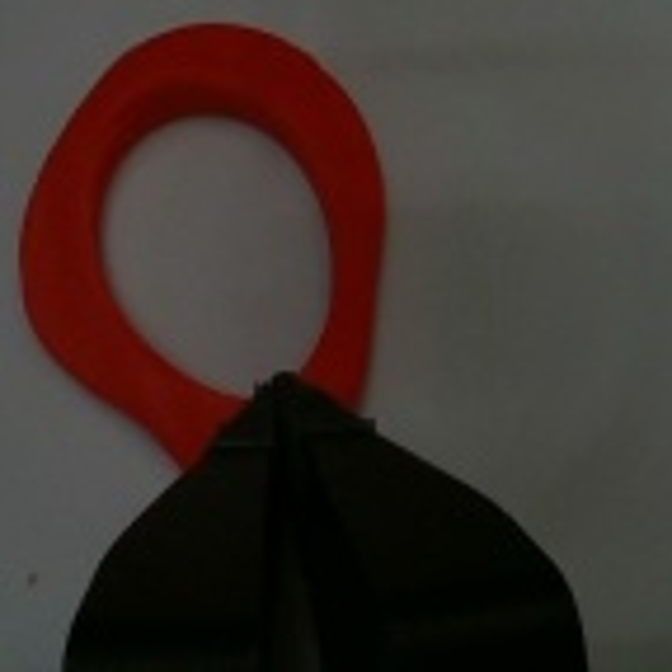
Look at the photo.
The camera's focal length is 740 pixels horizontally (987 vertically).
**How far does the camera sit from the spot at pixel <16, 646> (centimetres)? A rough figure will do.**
14 cm

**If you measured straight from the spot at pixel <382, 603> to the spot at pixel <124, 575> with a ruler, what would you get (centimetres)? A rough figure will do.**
3 cm

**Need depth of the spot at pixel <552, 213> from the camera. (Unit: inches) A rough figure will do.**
7 in

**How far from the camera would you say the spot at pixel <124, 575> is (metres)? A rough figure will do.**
0.08 m

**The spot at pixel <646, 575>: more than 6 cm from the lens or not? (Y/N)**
Y

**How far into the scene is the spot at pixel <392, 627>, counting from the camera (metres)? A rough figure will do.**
0.07 m

